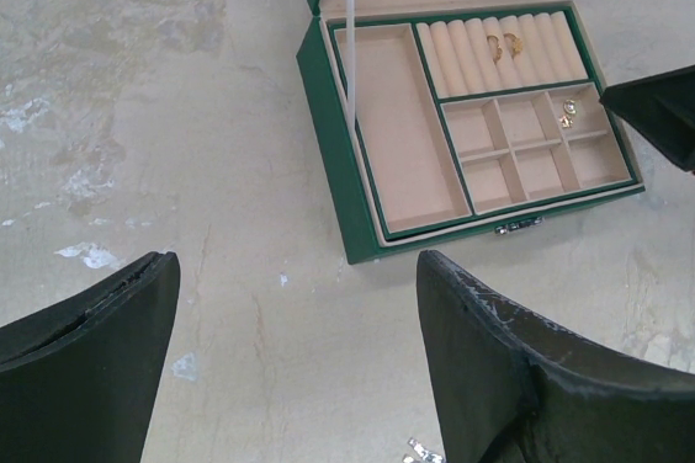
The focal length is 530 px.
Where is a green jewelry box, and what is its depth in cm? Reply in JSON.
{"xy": [483, 147], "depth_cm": 39.5}
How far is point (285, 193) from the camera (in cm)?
38.9
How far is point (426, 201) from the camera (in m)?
0.37
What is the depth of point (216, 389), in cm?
34.0
